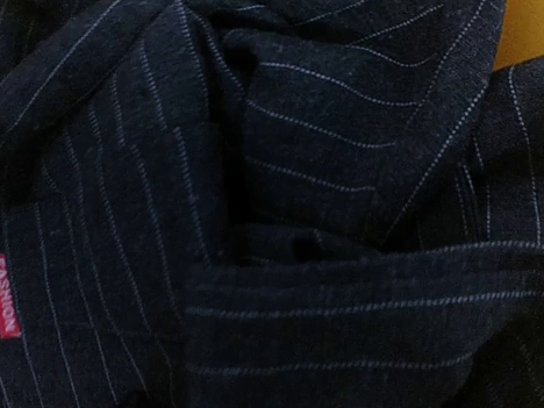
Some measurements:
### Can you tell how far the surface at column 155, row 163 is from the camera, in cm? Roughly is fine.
Somewhere near 8 cm.

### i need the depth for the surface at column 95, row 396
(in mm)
The depth is 91 mm.

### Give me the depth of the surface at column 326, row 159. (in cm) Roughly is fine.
It's about 9 cm away.

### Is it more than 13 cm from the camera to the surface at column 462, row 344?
No

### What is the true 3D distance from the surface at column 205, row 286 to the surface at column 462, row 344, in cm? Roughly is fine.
That's roughly 5 cm.

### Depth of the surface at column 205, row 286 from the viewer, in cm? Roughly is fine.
Roughly 7 cm.

